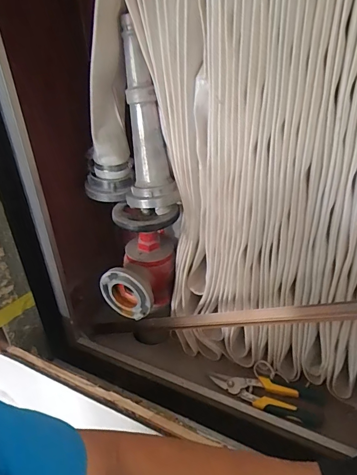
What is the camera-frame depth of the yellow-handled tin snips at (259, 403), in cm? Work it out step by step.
Opposite edges: (209, 376), (323, 421)
Actual size parallel to the image plane ~ 23.0 cm
Size in the image = sqrt((323 - 209)**2 + (421 - 376)**2) = 123 px
Focal length ~ 360 px
Distance from the camera = focal length * actual size / size in the image = 360 * 23.0 / 123 = 67.3 cm
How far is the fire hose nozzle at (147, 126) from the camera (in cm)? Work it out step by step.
Opposite edges: (121, 19), (166, 211)
Actual size parallel to the image plane ~ 33.7 cm
Size in the image = sqrt((166 - 121)**2 + (211 - 19)**2) = 197 px
Distance from the camera = focal length * actual size / size in the image = 360 * 33.7 / 197 = 61.6 cm
